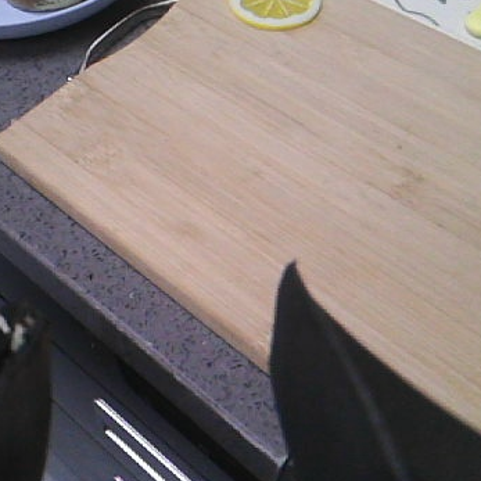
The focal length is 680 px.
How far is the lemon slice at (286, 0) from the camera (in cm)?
43.6
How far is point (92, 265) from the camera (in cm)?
34.3
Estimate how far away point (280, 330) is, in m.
0.102
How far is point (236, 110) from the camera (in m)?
0.385
